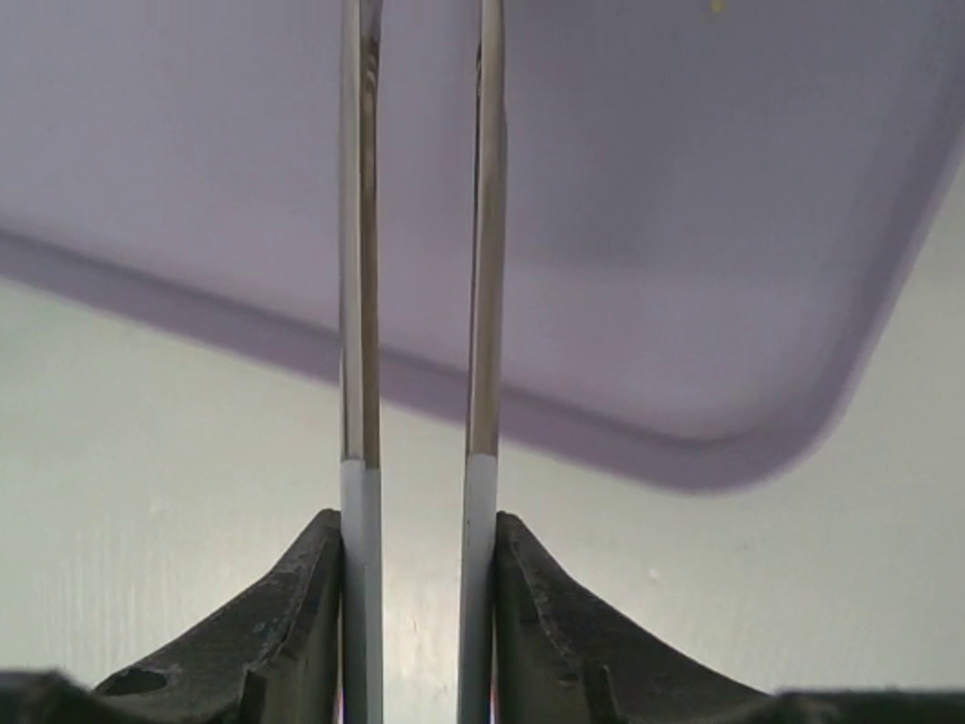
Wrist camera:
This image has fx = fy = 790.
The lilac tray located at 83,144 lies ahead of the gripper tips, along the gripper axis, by 0.11 meters.
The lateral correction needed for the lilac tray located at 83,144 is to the left.
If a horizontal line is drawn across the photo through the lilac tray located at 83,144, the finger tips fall below it.
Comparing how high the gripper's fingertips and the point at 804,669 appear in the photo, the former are higher.
